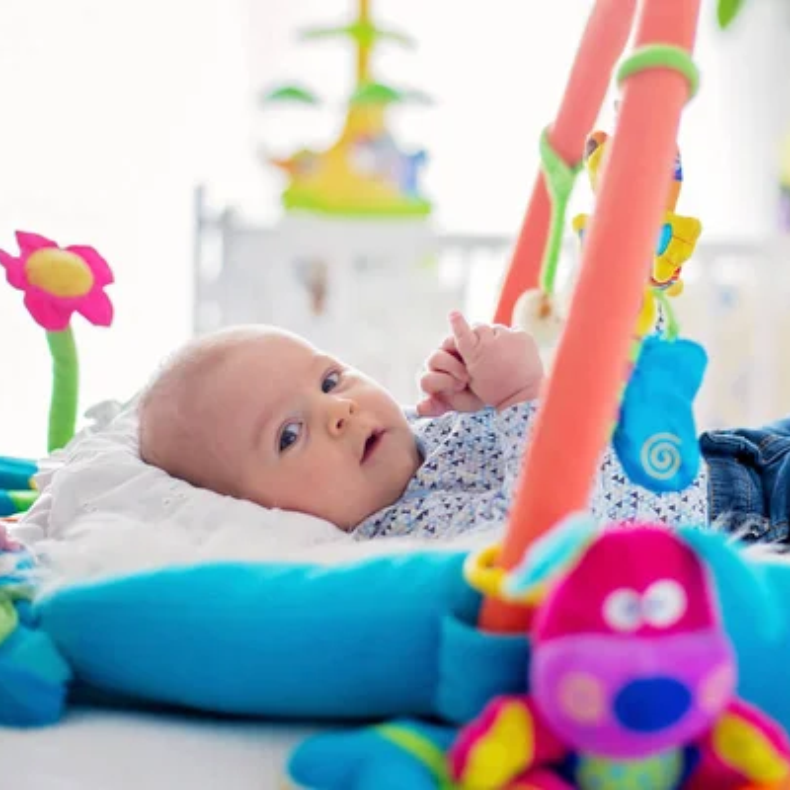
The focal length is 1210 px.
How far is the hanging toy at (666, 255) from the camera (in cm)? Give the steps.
Opposite edges: (677, 154), (645, 337)
Real size ~ 13.1 cm
Size in the image = sqrt((677 - 645)**2 + (337 - 154)**2) = 186 px
Depth = focal length * real size / size in the image = 1210 * 13.1 / 186 = 85.2 cm
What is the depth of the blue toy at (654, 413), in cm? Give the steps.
Opposite edges: (663, 336), (652, 491)
Real size ~ 8.6 cm
Size in the image = sqrt((663 - 652)**2 + (491 - 336)**2) = 155 px
Depth = focal length * real size / size in the image = 1210 * 8.6 / 155 = 67.1 cm
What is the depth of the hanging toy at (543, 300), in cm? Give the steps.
Opposite edges: (584, 136), (554, 347)
Real size ~ 19.0 cm
Size in the image = sqrt((584 - 554)**2 + (347 - 136)**2) = 213 px
Depth = focal length * real size / size in the image = 1210 * 19.0 / 213 = 107.9 cm
